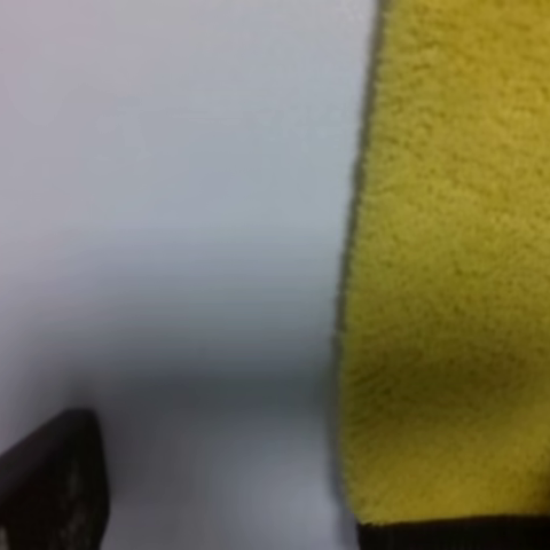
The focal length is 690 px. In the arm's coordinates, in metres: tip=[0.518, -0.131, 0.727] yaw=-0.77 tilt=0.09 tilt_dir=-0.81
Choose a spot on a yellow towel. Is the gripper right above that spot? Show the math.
Yellow towel: at (525, 283)
Where the gripper would land: (360, 457)
Offset right in the image: about 0.026 m
Offset up in the image: about 0.031 m
Image right, in the arm's axes = (cos(yaw), sin(yaw)) = (cos(-0.77), sin(-0.77)) = (0.718, -0.696)
Image up, in the arm's axes = (-sin(yaw), cos(yaw)) = (0.696, 0.718)
Move = offset right * image right + offset up * image up = 0.026 * (0.718, -0.696) + 0.031 * (0.696, 0.718) = (0.040, 0.004) m
Target = tip + move = (0.518, -0.131) + (0.040, 0.004) = (0.558, -0.127) m
Length of the move = sqrt(0.040^2 + 0.004^2) = 0.040 m
Lined up (within 0.02 m)? 0.040 >= 0.02, so no
